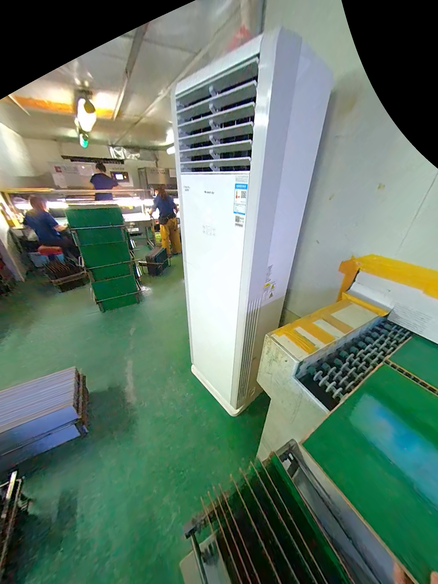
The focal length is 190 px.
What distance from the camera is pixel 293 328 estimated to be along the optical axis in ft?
2.310

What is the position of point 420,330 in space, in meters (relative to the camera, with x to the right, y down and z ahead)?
(0.782, 0.148, 0.753)

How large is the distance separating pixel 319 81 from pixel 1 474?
224.2 cm

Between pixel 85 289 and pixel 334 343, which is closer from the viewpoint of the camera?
pixel 334 343

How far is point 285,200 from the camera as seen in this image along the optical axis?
779 millimetres

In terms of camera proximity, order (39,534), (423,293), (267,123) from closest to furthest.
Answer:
(267,123)
(423,293)
(39,534)

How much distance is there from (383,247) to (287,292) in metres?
0.523

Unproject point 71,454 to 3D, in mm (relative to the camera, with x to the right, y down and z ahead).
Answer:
(-901, 989, 1180)

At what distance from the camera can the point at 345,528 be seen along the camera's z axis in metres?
0.560

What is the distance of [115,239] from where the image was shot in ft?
7.391

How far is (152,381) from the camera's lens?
5.419ft

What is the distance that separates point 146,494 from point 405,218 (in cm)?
177.1

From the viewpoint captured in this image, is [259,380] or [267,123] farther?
[259,380]

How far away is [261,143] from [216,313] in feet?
3.819

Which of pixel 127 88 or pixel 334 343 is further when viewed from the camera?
pixel 127 88

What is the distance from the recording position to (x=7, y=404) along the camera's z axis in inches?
43.00

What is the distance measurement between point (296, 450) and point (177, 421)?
0.990 meters

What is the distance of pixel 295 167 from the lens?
0.731 meters

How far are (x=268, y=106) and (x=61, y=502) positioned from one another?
196.2cm

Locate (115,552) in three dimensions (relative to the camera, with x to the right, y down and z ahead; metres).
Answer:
(-0.471, 1.184, 0.880)

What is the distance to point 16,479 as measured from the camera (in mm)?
909

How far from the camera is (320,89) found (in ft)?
2.119

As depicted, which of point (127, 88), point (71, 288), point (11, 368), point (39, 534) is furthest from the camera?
point (71, 288)
